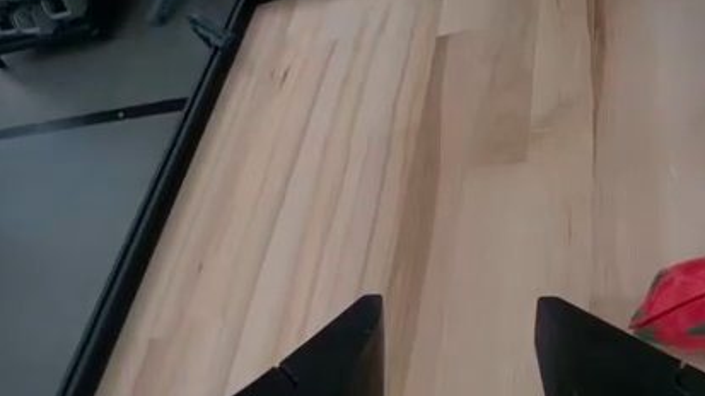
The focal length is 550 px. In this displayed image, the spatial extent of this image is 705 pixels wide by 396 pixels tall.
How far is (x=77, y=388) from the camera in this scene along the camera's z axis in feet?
1.498

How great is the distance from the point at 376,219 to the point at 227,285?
137 millimetres

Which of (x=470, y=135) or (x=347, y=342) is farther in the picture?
(x=470, y=135)

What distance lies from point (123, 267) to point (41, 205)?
2.087 meters

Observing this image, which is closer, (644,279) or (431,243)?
(644,279)

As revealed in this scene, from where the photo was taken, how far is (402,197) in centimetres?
43.1

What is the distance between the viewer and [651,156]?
35.3 cm

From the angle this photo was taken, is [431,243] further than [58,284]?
No

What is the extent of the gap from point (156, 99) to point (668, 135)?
233.5cm

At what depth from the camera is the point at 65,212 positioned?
7.314 feet

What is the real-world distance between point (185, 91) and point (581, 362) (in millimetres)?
2434

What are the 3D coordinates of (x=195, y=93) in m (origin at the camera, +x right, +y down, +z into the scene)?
(-0.167, -0.113, 0.626)

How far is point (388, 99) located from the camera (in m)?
0.498

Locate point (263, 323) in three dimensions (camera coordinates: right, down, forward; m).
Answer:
(-0.067, 0.096, 0.426)

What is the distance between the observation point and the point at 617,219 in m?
0.340

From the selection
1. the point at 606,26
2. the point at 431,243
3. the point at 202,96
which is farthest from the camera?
the point at 202,96

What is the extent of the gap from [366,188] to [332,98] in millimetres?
123

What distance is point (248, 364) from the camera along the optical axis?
412 millimetres

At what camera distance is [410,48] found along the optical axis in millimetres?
523

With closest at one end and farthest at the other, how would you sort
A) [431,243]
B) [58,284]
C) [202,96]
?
[431,243], [202,96], [58,284]

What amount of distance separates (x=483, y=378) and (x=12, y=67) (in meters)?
3.603

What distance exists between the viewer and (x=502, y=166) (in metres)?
0.404

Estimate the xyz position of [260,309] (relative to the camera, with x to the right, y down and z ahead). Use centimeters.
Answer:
(-7.1, 8.7, 43.6)
